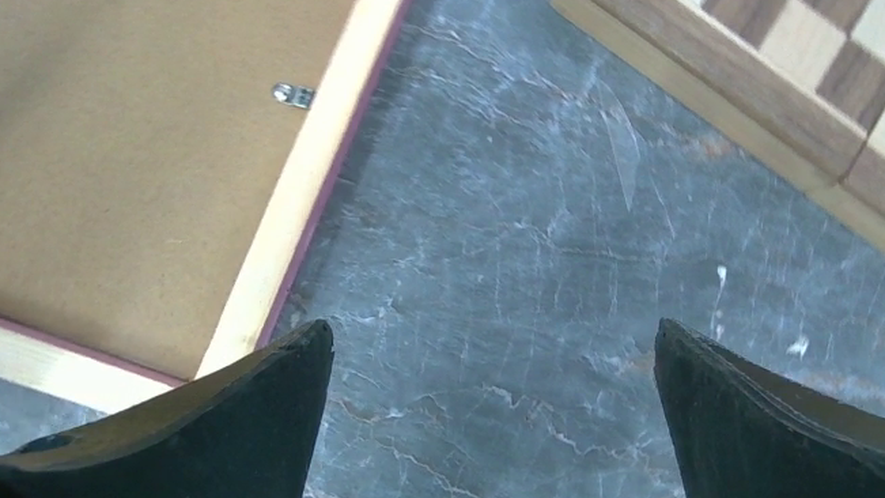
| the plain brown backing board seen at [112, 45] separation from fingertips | 0.185 m |
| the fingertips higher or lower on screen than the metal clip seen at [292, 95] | lower |
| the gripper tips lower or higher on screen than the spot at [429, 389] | higher |
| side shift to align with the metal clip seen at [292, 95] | left by 0.077 m |
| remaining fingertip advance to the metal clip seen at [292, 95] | 0.110 m |
